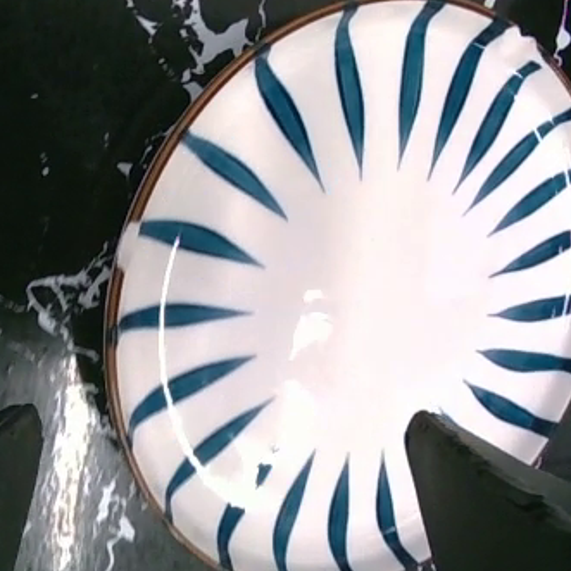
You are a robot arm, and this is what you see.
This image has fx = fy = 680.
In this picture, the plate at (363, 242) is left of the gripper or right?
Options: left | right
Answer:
right
